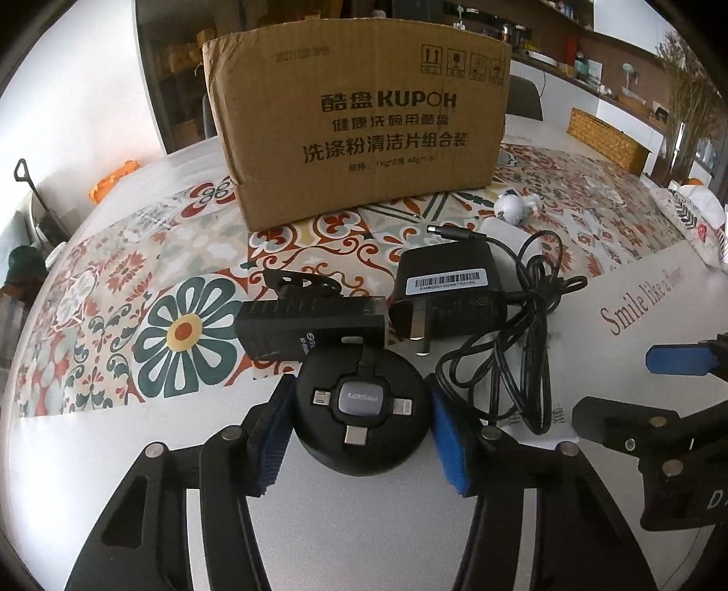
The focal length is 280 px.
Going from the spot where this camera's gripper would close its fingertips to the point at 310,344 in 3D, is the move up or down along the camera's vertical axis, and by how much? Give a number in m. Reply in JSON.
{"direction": "up", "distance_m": 0.019}

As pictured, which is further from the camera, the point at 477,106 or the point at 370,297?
the point at 477,106

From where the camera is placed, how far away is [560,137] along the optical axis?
48.0cm

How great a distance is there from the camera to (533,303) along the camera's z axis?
0.362 feet

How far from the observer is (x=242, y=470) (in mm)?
64

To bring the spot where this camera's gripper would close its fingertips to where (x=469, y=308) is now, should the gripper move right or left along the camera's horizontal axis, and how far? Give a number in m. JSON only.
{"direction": "right", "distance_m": 0.047}

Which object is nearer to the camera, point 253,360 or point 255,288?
point 253,360

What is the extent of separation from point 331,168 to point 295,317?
118 mm

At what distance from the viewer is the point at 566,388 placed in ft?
0.38

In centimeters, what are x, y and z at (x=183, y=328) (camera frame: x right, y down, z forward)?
(-11.2, 1.2, 15.1)

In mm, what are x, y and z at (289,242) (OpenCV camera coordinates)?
(-52, -49, 195)

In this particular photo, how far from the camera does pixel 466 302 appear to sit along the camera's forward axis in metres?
0.11

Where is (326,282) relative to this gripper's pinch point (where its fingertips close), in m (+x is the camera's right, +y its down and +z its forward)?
(-0.018, -0.049, 0.013)

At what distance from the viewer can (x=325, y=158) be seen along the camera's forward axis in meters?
0.17

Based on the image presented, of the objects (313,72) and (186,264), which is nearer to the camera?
(313,72)

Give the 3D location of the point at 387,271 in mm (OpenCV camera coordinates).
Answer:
(16, -23, 173)

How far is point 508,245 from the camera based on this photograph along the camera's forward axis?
0.464 feet

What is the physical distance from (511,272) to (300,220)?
0.525ft

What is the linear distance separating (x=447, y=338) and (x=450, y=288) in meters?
0.03

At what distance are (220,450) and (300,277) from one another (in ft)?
0.32

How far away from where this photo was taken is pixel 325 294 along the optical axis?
13.3 centimetres

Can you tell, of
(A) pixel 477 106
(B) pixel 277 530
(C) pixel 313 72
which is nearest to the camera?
(B) pixel 277 530

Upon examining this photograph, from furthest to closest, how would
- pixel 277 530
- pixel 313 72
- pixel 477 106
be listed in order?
pixel 477 106 > pixel 313 72 > pixel 277 530

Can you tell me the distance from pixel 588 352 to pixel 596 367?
11mm

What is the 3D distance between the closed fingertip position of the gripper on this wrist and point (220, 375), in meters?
0.07

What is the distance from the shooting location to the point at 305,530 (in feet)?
0.28

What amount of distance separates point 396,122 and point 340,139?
0.140 feet
